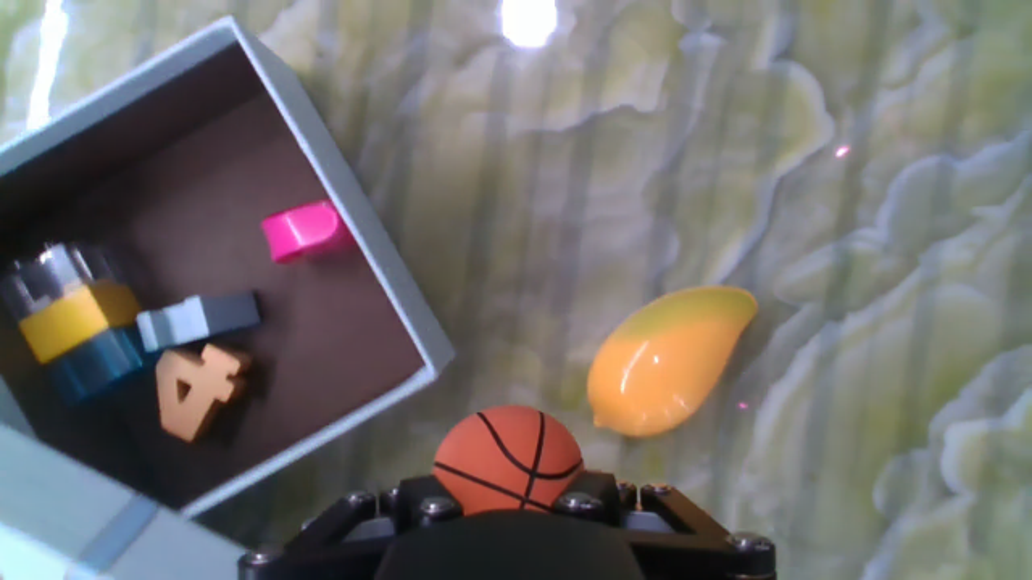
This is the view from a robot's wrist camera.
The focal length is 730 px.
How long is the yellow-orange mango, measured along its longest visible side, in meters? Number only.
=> 0.069
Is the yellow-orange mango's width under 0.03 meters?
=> no
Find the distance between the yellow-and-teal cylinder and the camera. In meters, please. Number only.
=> 0.293
